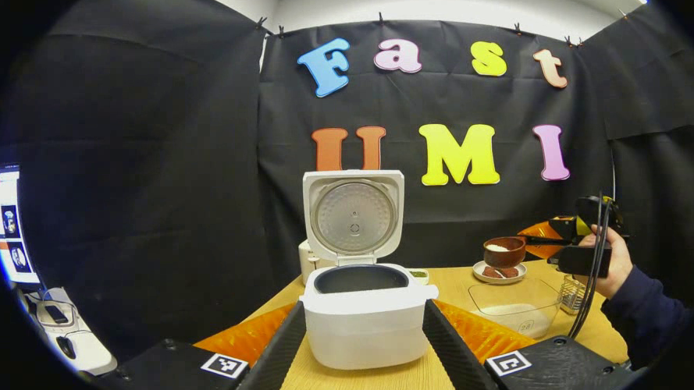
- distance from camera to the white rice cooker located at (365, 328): 11.8 in.
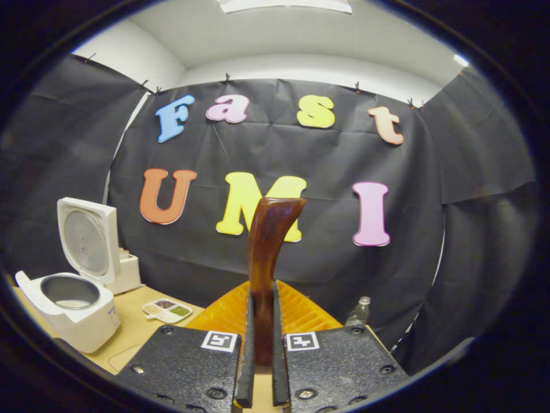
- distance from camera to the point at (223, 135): 30.9 in.
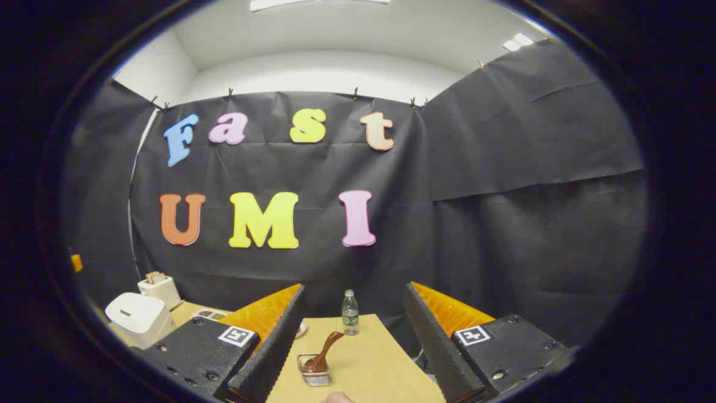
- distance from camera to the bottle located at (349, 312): 22.7 in.
